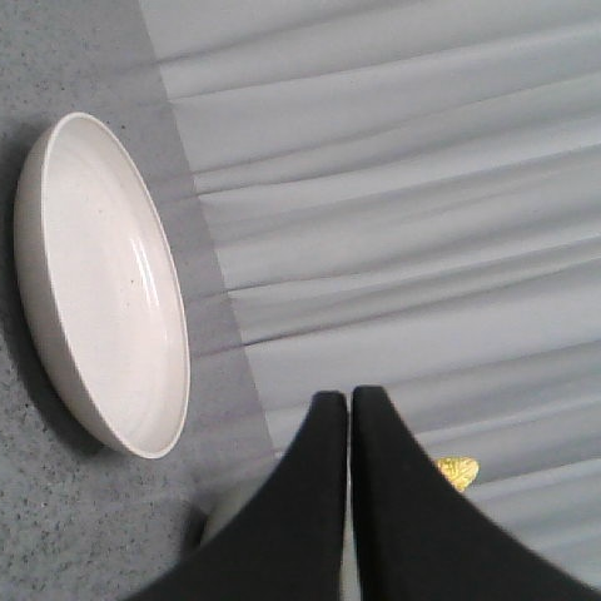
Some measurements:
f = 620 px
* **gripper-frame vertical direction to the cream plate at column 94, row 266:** down
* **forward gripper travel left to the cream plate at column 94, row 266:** 24cm
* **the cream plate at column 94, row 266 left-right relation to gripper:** left
